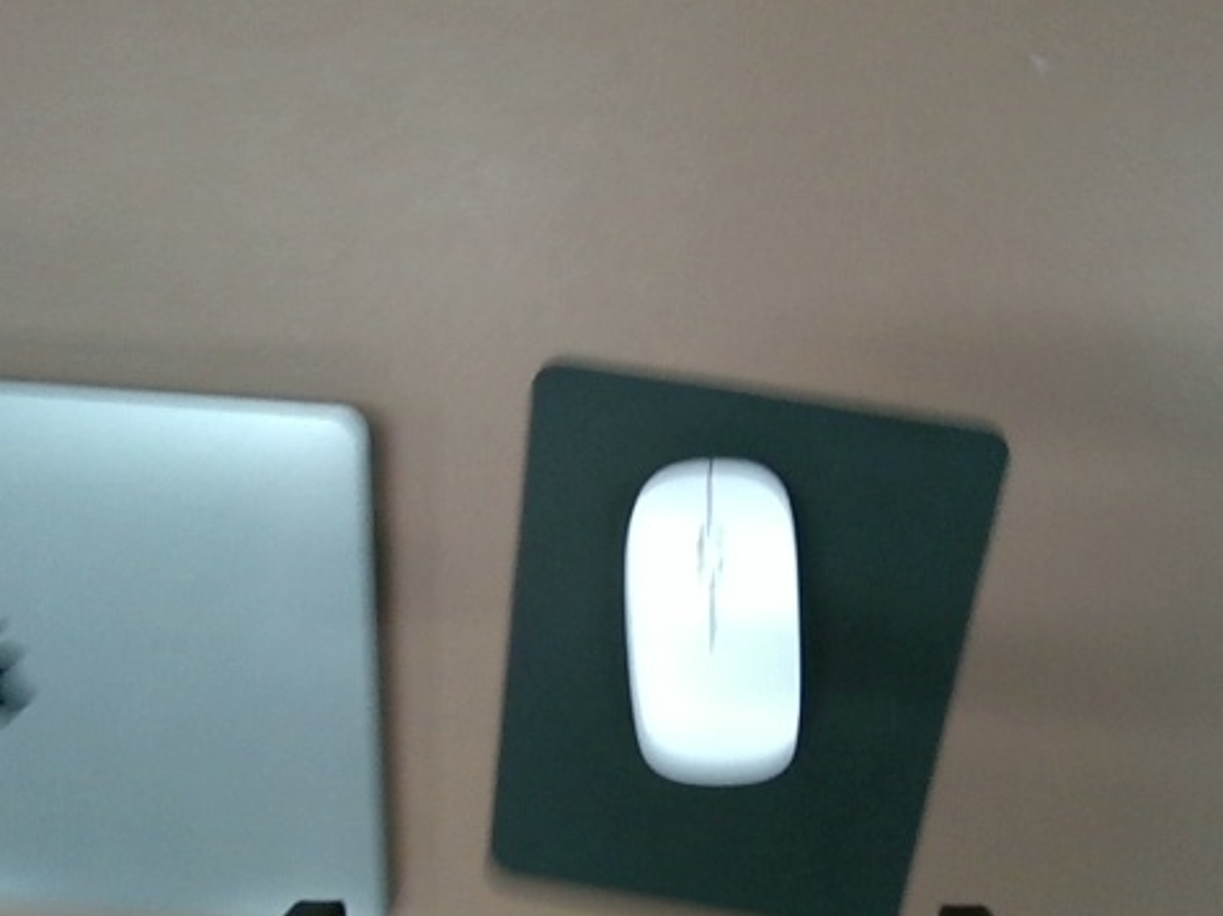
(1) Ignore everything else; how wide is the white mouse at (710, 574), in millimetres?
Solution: Roughly 56 mm.
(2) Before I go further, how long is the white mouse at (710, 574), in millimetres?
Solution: Roughly 112 mm.
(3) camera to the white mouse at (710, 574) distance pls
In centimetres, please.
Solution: Roughly 33 cm.
